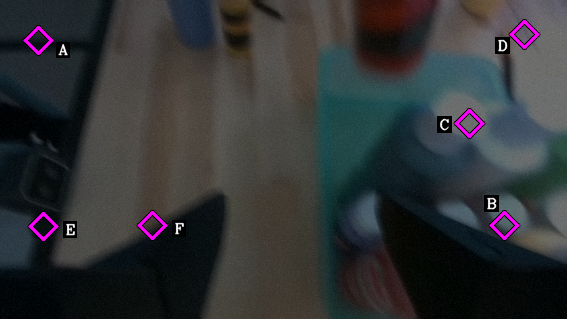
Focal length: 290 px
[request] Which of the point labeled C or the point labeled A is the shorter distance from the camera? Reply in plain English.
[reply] Going with the point labeled C.
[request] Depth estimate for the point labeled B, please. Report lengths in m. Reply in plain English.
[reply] Close to 0.189 m.
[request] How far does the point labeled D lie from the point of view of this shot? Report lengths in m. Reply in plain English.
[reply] 0.415 m, roughly.
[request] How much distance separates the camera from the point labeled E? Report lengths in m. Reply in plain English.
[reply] Around 0.264 m.
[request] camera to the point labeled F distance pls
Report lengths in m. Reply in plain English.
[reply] Roughly 0.274 m from the viewpoint.
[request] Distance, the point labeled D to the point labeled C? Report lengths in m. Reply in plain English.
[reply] Around 0.407 m, point to point.
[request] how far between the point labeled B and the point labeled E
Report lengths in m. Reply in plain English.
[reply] I get 0.375 m.
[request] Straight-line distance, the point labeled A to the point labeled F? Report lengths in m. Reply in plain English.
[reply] That's roughly 1.725 m.
